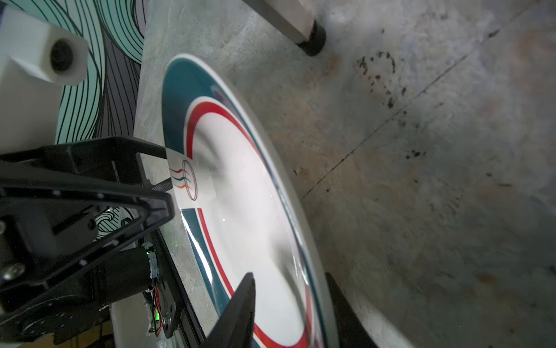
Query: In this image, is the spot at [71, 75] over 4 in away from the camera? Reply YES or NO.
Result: YES
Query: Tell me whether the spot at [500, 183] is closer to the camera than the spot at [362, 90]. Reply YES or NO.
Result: YES
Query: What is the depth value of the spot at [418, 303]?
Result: 3.5 in
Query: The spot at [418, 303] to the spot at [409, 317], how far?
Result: 0.3 in
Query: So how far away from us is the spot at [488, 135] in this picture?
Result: 2.9 in
